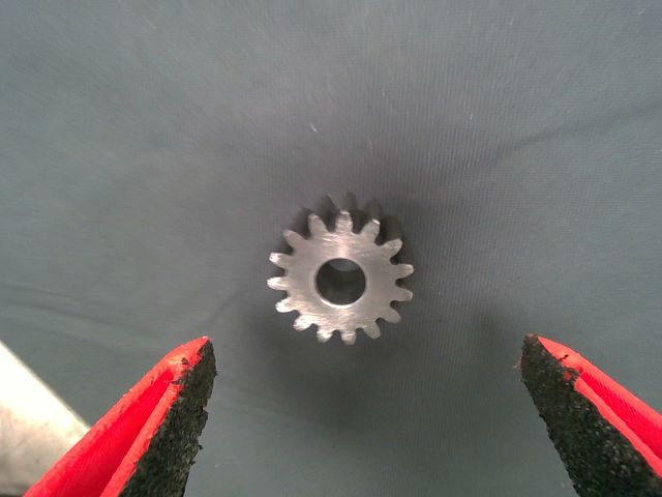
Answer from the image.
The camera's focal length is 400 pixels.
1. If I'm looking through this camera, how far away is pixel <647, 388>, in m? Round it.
It's roughly 0.14 metres from the lens.
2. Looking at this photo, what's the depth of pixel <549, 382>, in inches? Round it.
The camera is 3 inches from pixel <549, 382>.
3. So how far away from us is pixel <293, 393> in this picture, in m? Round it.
0.16 metres or so.
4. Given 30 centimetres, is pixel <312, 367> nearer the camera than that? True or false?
true
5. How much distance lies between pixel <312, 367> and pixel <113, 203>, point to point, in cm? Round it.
Around 9 centimetres.
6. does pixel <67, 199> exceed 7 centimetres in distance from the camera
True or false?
true
